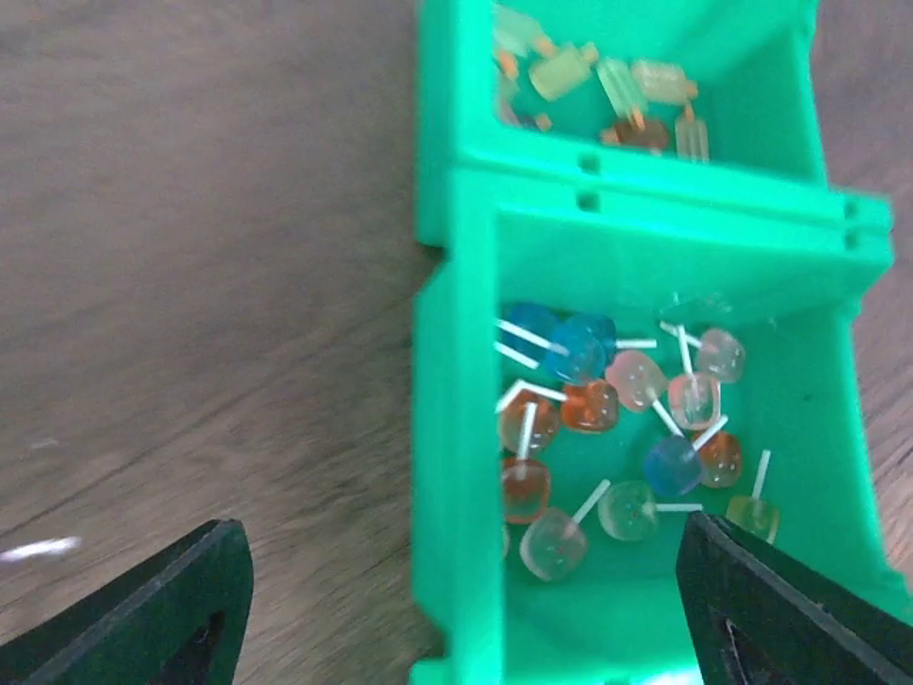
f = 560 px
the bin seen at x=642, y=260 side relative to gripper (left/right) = right
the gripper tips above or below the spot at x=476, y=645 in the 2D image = above
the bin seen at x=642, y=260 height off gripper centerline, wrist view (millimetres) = up by 24
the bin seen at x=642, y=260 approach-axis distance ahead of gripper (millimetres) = 93
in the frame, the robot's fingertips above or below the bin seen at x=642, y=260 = below
